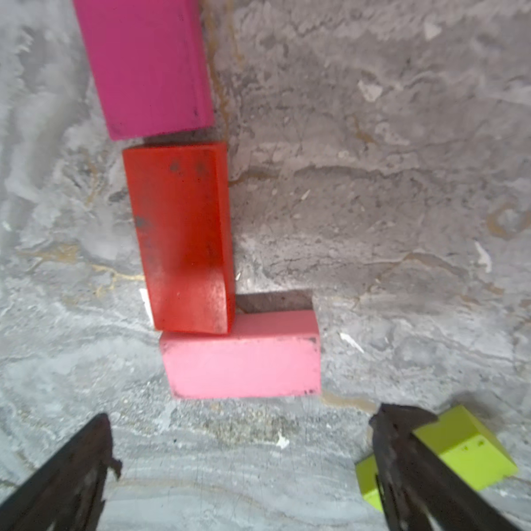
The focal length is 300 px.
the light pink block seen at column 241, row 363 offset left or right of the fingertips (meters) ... left by 0.002
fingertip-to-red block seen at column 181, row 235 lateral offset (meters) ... left by 0.021
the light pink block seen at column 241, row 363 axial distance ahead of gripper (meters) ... 0.021
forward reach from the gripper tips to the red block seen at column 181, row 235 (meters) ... 0.024
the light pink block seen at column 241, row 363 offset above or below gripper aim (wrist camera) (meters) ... up by 0.007
